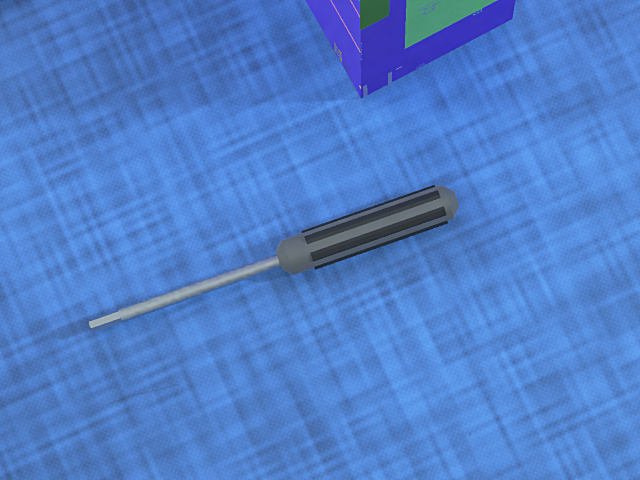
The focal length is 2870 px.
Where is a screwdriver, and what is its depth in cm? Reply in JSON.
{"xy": [318, 246], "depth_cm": 90.4}
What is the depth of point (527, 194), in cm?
91.9
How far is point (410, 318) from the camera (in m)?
0.910
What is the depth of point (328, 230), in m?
0.905
